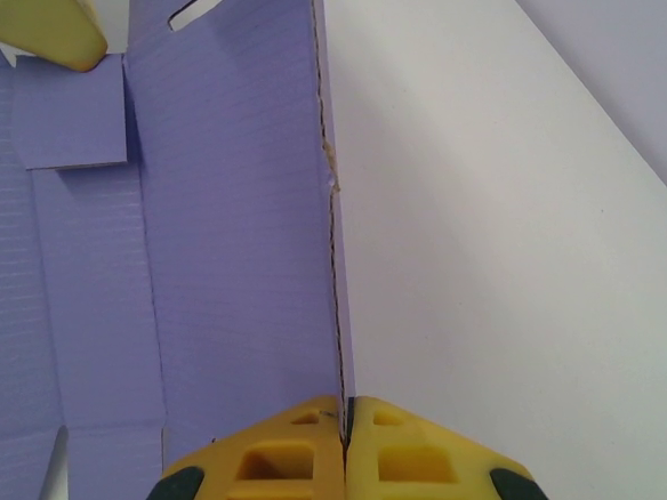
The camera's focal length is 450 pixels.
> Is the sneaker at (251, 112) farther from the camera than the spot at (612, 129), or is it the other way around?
Not found.
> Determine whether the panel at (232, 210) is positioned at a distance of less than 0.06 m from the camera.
No.
